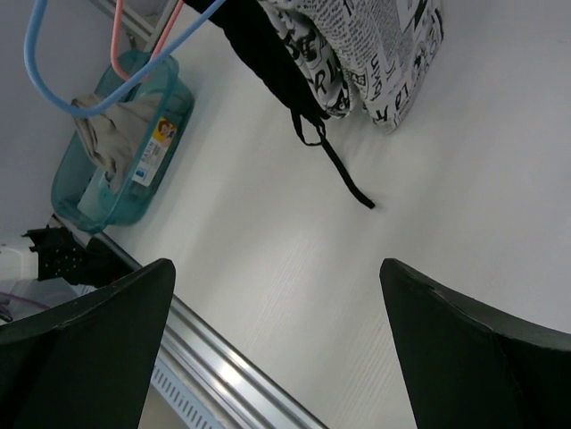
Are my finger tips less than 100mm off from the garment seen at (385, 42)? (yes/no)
no
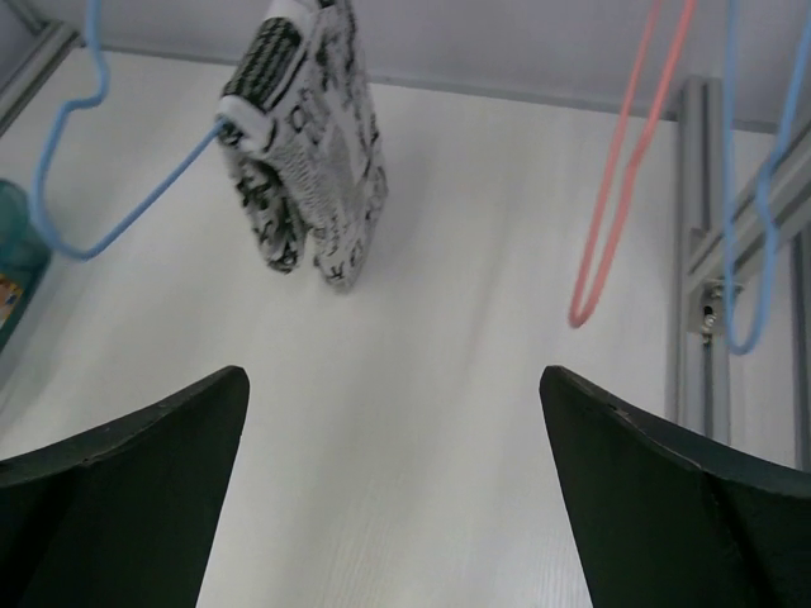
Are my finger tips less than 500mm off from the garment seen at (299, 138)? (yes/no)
yes
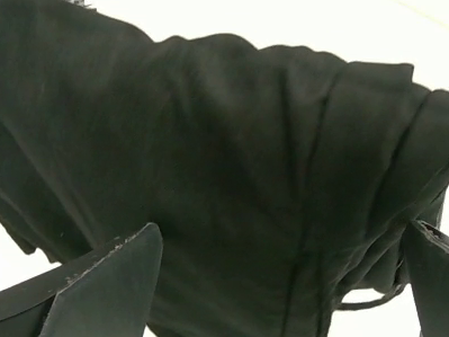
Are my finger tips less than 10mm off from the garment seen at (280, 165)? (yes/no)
no
